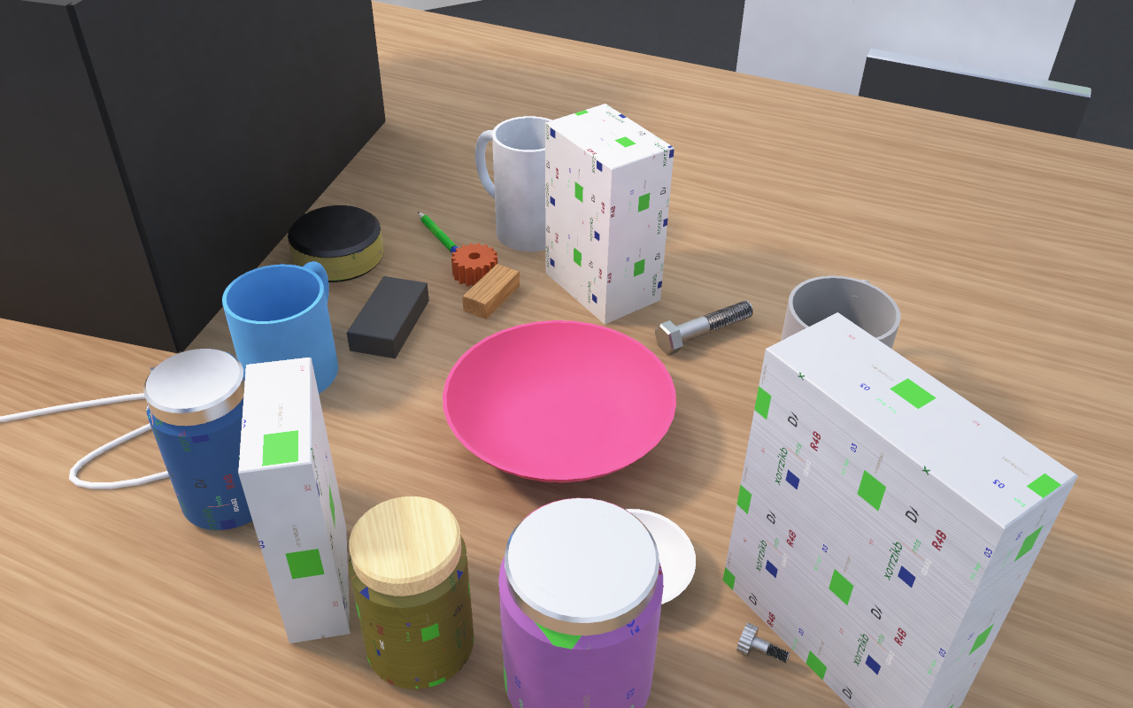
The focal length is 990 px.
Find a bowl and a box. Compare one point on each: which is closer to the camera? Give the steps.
Bowl: pixel (558, 400), depth ≈ 78.7 cm
Box: pixel (883, 519), depth ≈ 50.1 cm
Compare the depths: 50.1 < 78.7
Closer: box
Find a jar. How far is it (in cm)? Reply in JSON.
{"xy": [412, 591], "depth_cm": 53.4}
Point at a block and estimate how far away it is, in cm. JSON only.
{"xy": [490, 291], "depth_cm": 87.3}
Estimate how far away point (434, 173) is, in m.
1.063
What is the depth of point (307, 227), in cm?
91.7
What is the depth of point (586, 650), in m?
0.505
